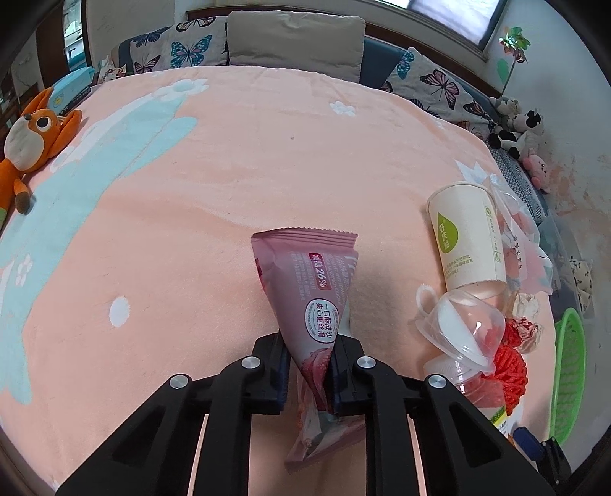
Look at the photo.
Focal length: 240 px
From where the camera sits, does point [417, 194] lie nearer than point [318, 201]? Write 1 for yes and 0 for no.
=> 0
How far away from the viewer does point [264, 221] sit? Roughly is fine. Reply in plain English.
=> About 7 inches.
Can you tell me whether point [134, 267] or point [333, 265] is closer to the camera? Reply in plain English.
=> That's point [333, 265].
